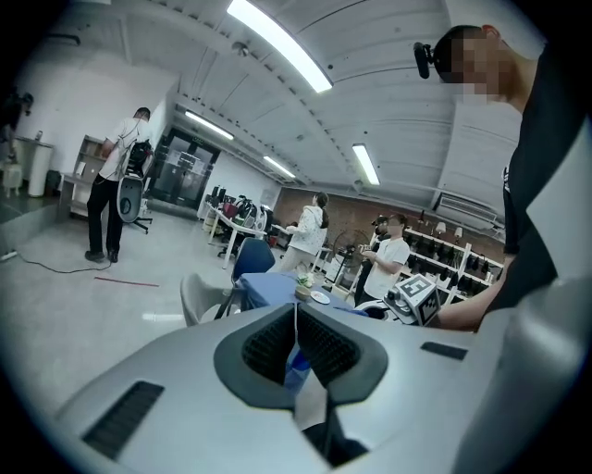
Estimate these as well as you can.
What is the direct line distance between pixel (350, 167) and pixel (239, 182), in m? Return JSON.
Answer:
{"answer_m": 3.890}
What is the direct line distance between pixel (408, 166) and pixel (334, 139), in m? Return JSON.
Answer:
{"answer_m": 1.530}
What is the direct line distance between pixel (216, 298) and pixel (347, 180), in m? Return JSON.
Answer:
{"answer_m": 4.275}
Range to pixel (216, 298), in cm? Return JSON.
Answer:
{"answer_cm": 66.5}
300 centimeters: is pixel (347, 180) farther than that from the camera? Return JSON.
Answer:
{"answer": true}
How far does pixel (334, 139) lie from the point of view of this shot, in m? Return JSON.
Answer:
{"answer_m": 2.369}
